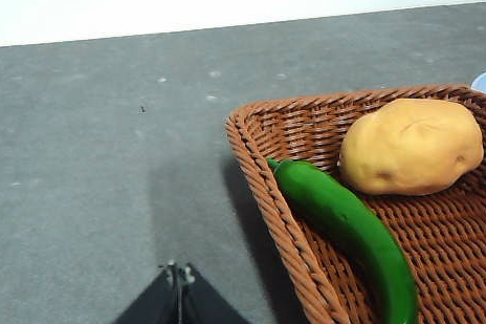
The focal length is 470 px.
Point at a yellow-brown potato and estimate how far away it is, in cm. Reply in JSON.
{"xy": [407, 148], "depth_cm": 29.2}
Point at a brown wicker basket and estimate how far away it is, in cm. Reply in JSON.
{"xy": [449, 232], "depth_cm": 29.4}
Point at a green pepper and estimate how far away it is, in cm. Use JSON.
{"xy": [335, 213], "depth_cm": 27.7}
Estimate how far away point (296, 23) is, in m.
0.702
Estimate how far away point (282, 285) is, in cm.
28.0
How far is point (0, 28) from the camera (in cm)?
67.2
